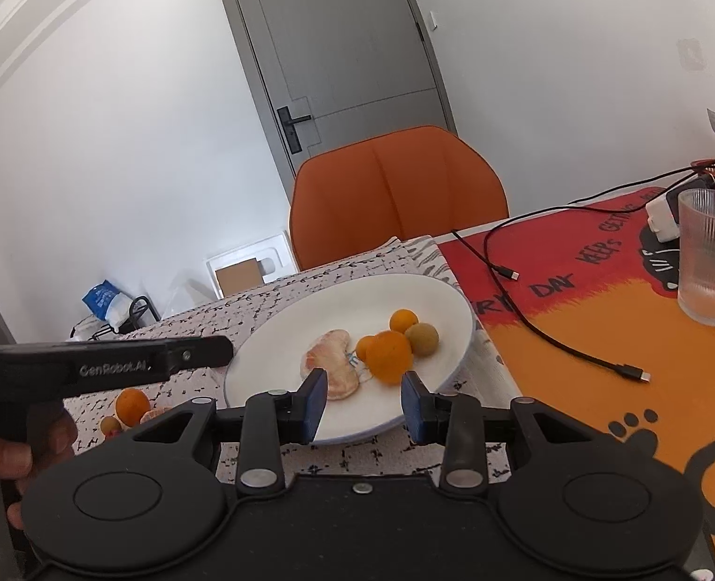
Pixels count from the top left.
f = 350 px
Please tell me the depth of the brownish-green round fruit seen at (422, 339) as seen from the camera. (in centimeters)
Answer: About 26.7 centimeters.
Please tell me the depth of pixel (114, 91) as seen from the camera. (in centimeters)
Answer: About 131.3 centimeters.
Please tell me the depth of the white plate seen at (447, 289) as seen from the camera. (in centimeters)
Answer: About 28.9 centimeters.
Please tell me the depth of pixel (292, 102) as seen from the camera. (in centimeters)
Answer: About 145.9 centimeters.
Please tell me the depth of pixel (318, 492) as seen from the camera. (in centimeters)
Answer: About 5.3 centimeters.
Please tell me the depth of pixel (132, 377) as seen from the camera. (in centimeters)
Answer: About 12.6 centimeters.
